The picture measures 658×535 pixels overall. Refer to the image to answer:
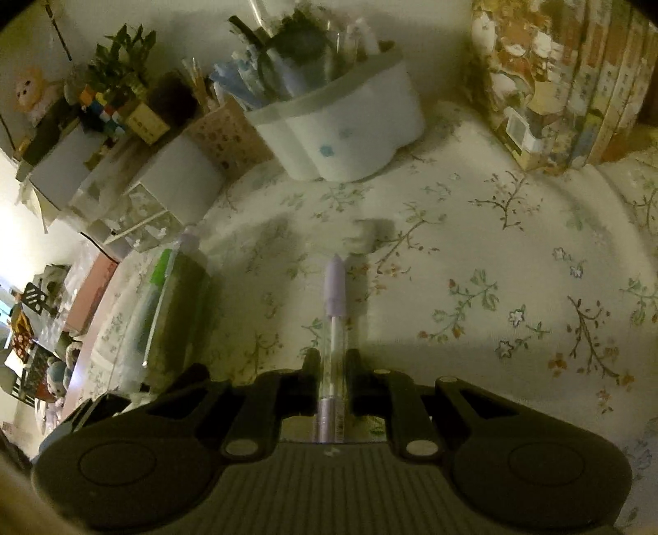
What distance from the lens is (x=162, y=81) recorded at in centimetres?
27.4

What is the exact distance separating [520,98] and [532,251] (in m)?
0.112

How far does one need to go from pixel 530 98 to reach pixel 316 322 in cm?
20.9

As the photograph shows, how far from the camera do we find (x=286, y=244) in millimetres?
248

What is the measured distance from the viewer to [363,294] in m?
0.188

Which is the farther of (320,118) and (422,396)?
(320,118)

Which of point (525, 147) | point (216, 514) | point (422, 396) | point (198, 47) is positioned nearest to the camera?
point (216, 514)

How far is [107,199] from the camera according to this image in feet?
0.961

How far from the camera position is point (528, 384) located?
11.4cm

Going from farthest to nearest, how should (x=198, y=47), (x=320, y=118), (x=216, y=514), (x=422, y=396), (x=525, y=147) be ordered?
1. (x=198, y=47)
2. (x=320, y=118)
3. (x=525, y=147)
4. (x=422, y=396)
5. (x=216, y=514)

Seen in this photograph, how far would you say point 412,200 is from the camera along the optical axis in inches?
8.28

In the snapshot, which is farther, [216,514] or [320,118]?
[320,118]

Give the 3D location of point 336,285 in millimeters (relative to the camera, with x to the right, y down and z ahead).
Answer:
(3, 0, 182)

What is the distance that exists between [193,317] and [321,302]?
0.356 feet

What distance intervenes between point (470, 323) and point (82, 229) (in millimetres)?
501

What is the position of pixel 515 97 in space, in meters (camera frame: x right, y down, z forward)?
(0.132, -0.135, 0.160)

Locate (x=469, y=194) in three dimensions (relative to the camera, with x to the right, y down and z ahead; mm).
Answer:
(96, -63, 192)

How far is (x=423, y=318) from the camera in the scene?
161 mm

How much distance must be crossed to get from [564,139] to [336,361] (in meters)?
0.202

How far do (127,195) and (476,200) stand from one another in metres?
0.351

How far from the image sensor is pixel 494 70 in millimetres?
178

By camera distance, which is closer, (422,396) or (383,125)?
(422,396)

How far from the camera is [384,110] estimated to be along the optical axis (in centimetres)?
20.8
